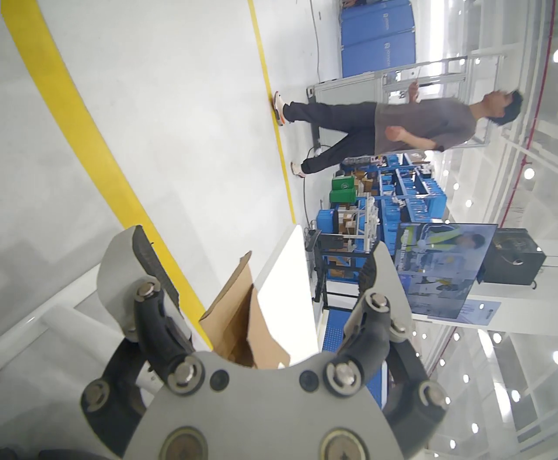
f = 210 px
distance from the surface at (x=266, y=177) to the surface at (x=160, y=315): 1.64 m
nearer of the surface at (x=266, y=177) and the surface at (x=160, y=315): the surface at (x=160, y=315)
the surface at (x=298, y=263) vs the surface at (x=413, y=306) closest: the surface at (x=298, y=263)
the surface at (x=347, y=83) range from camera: 2.35 m
